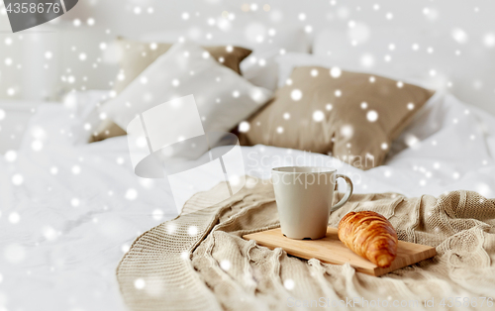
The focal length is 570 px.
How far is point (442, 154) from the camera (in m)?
1.39
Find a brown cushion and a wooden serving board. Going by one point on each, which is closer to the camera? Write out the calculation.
Brown cushion: pixel (337, 116), depth ≈ 139.1 cm
Wooden serving board: pixel (340, 251), depth ≈ 78.1 cm
Depths: 78.1 < 139.1
Closer: wooden serving board
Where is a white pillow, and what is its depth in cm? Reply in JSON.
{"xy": [189, 80], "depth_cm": 165.0}
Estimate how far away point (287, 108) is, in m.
1.51
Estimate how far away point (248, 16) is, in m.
2.15
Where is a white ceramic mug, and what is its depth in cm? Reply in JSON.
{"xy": [306, 199], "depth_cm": 83.1}
